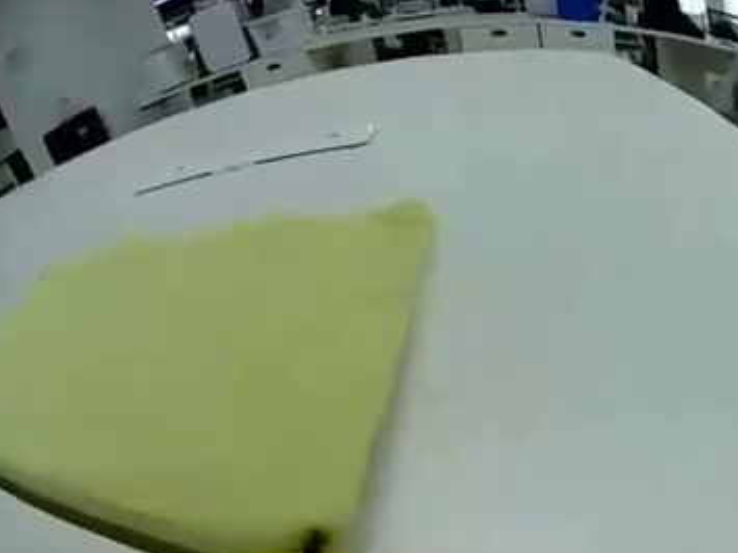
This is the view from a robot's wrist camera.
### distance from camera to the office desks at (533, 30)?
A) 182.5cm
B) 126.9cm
A)

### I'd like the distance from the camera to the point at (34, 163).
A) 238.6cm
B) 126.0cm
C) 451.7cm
A)

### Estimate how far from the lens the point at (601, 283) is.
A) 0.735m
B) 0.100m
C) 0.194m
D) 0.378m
C)

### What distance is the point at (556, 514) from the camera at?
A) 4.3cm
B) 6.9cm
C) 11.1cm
C)

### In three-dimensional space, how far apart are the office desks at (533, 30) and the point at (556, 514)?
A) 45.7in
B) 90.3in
B)

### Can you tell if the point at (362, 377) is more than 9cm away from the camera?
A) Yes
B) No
A)

